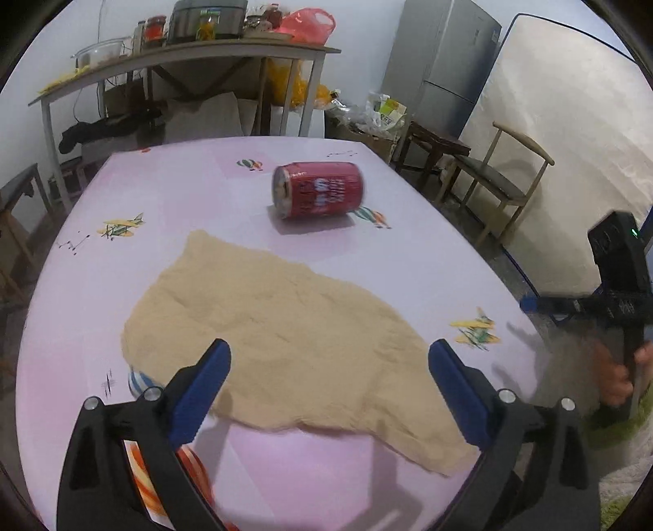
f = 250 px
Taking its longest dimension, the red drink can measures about 10.8 cm.
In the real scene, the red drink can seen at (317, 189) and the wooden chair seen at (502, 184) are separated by 121.8 cm, point to point.
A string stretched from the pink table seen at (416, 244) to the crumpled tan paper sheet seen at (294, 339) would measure 20.7 cm.
